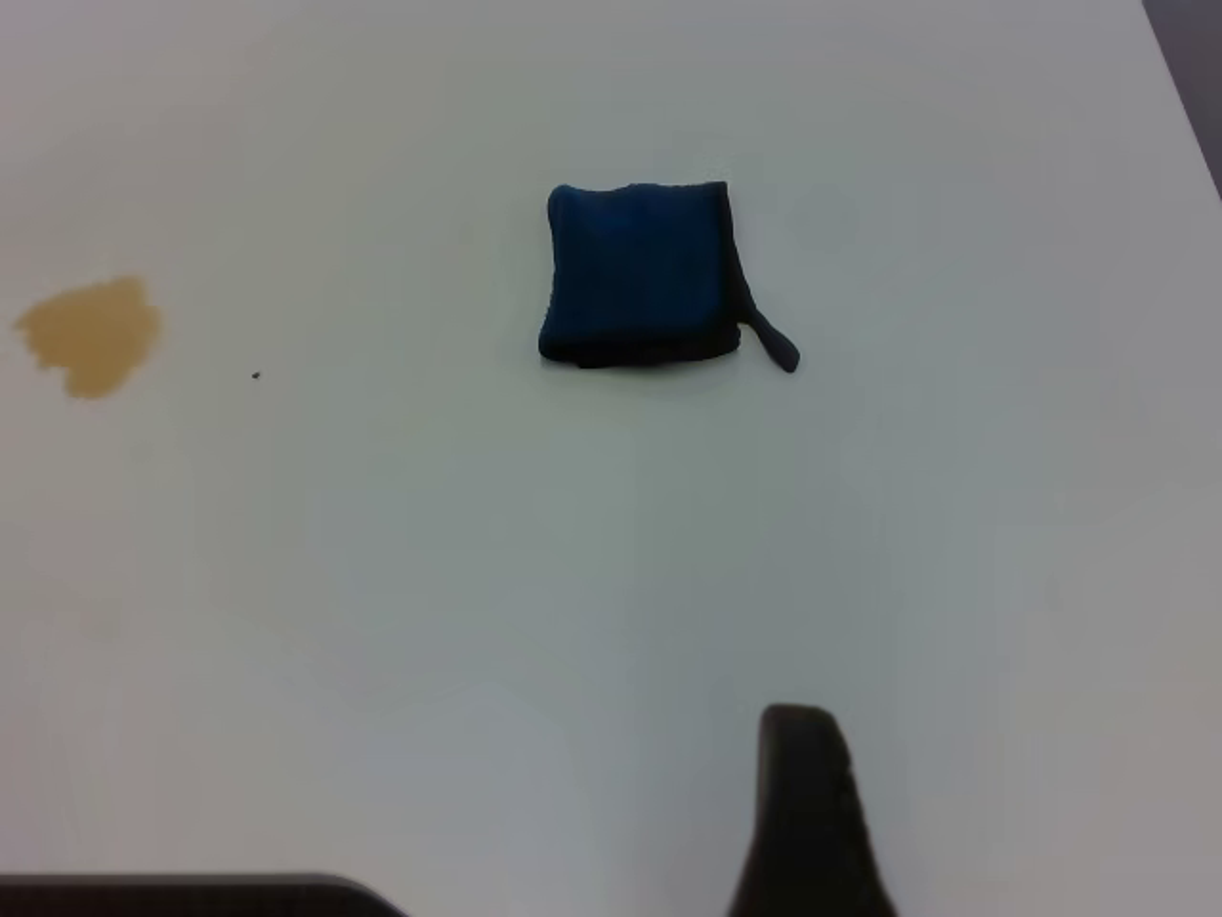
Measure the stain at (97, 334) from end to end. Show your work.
Physical size ≈ 6.2 cm
Endpoints: (41, 366), (151, 304)
Size in pixels = √((151 - 41)² + (366 - 304)²) = 126 px
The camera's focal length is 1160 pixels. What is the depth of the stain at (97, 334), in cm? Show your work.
Distance = focal length · physical size / size in pixels = 1160 · 6.2 / 126 = 57.1 cm
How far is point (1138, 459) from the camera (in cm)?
55.2
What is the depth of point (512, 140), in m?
0.673
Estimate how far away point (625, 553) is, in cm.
52.9
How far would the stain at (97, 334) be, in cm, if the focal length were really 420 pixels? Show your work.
Distance = focal length · physical size / size in pixels = 420 · 6.2 / 126 = 20.7 cm
